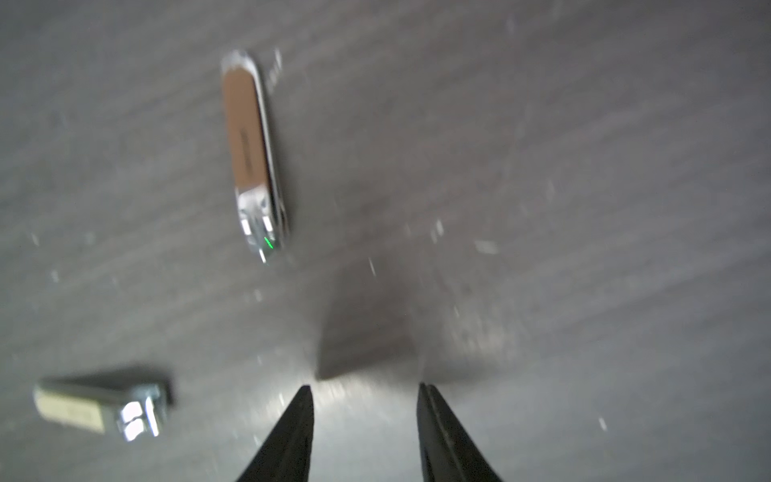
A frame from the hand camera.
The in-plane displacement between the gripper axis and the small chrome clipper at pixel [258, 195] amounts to 4.0 cm left and 6.1 cm up.
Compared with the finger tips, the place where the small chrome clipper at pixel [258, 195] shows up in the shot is higher.
